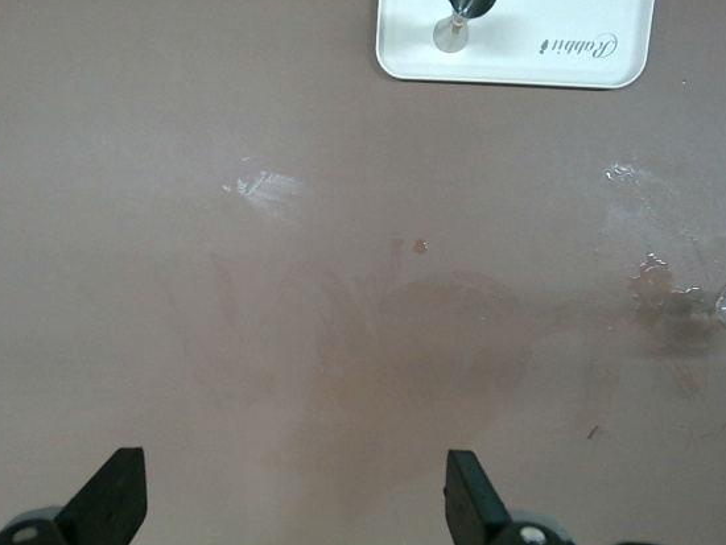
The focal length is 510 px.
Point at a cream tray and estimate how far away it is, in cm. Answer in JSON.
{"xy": [562, 44], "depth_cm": 58.5}
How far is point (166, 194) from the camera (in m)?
0.63
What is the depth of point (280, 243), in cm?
63.1
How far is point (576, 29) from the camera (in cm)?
58.3
